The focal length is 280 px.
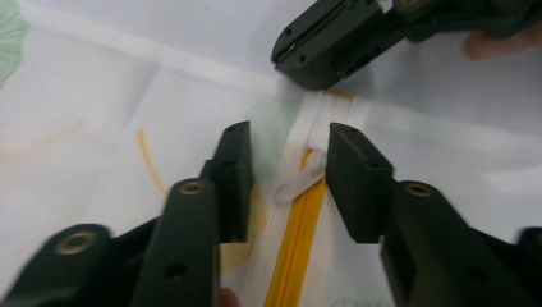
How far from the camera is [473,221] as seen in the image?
0.354 feet

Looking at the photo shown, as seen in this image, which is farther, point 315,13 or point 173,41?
point 173,41

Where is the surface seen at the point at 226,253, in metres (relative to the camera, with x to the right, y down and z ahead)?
(-0.016, 0.035, 0.097)

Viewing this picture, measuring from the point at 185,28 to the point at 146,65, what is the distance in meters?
0.03

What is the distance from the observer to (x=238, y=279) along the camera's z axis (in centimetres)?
9.5

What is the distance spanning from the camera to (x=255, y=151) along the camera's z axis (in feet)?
0.36

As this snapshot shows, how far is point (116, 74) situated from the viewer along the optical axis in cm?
11.3

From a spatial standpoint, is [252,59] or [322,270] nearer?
[322,270]

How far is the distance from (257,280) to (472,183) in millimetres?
94

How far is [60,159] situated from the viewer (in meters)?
0.10

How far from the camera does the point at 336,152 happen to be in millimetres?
89

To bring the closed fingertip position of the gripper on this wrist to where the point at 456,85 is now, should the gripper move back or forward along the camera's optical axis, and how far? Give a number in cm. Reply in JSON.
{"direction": "forward", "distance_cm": 2.3}

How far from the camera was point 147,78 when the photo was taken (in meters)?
0.11

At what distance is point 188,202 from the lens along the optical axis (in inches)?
2.45

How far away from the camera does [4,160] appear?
0.10 metres

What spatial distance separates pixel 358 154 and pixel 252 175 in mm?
43

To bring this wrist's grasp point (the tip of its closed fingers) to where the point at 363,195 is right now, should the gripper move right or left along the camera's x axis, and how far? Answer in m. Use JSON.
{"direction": "right", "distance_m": 0.019}

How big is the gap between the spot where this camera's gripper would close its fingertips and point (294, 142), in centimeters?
0.7

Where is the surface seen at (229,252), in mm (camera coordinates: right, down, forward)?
(-15, 35, 97)

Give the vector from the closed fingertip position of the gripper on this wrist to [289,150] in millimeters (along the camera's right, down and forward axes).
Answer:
(3, 3, 4)

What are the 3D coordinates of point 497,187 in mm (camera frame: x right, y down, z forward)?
(92, 14, 111)

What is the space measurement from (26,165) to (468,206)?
0.548ft

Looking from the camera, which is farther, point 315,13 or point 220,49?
point 220,49

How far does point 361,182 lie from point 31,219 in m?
0.11

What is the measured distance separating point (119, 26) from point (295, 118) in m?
0.09
